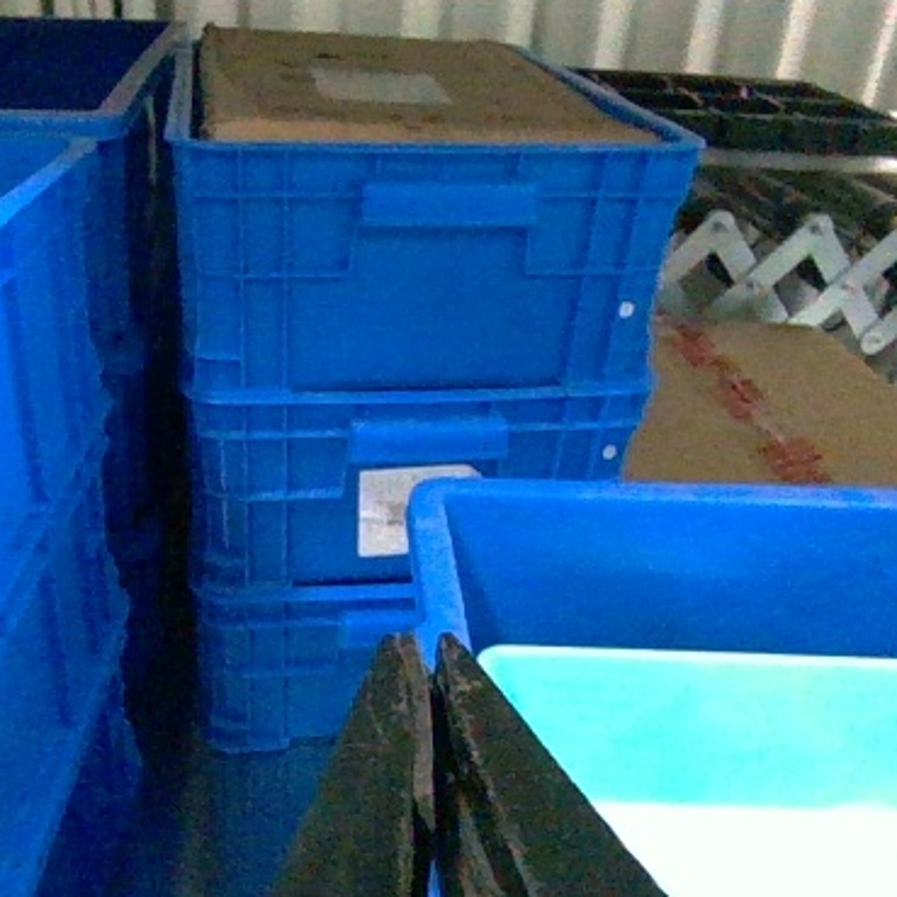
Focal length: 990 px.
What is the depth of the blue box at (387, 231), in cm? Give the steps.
Real size ≈ 29.7 cm
Edges: (180, 221), (663, 246)
Size in pixels = √((663 − 180)² + (246 − 221)²) = 484 px
Depth = focal length × real size / size in pixels = 990 × 29.7 / 484 = 60.8 cm
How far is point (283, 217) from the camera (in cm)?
56.7
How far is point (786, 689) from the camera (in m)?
0.48
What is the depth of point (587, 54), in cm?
151.8
